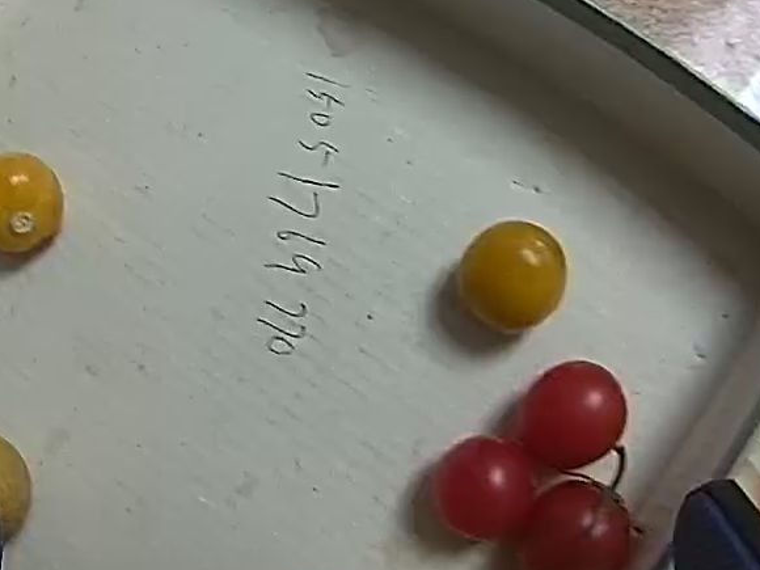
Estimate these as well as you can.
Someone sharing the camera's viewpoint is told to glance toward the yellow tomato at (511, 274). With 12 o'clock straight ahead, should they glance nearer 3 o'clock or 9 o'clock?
3 o'clock

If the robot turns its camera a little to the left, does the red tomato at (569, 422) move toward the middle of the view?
no

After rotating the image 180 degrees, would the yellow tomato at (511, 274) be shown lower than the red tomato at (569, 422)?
yes

